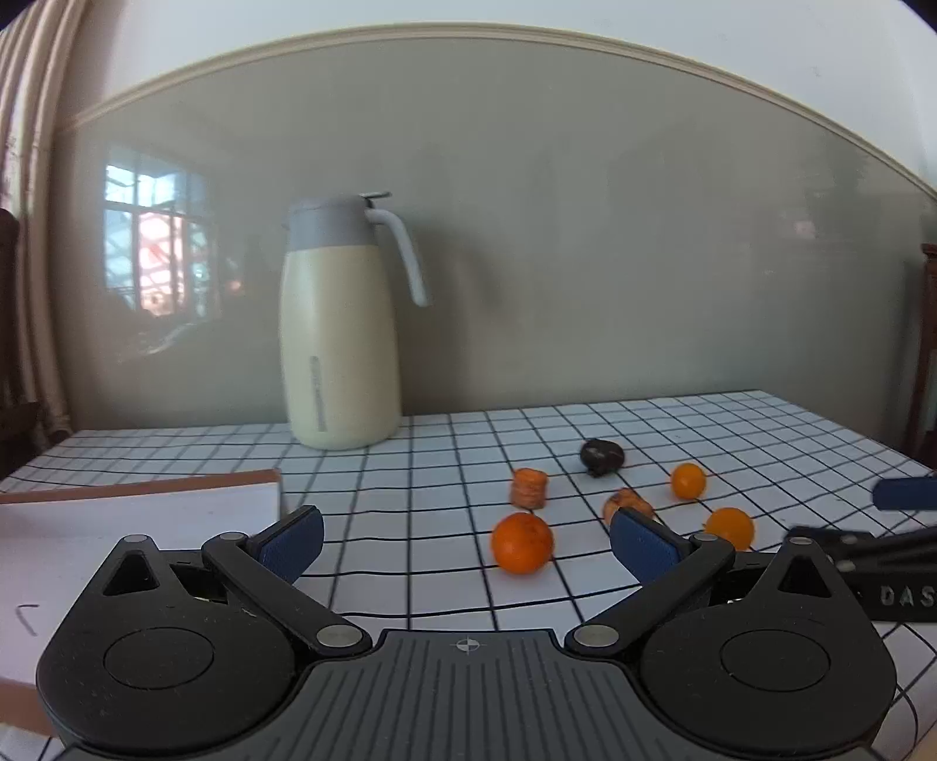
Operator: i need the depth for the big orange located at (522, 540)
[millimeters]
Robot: 252 mm
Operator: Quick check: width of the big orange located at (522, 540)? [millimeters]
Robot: 39 mm
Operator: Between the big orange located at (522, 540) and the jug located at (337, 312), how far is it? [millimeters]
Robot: 299 mm
